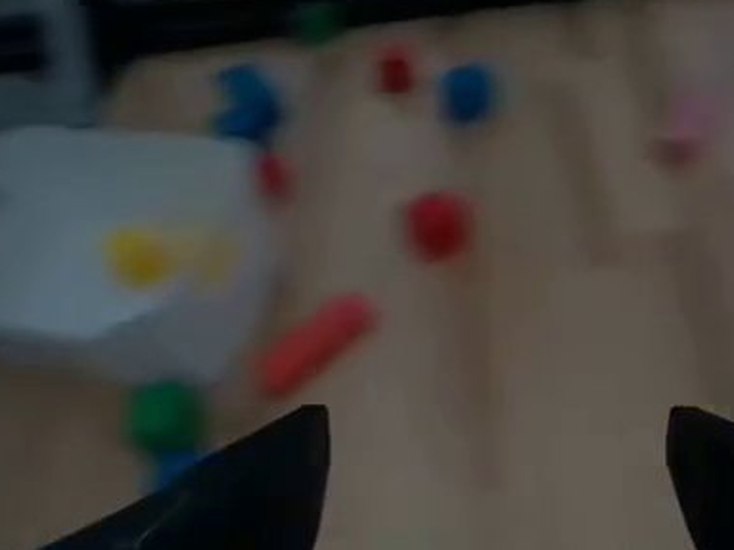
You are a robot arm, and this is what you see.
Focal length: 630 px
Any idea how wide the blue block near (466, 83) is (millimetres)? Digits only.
40
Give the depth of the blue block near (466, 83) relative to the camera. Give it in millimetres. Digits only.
471
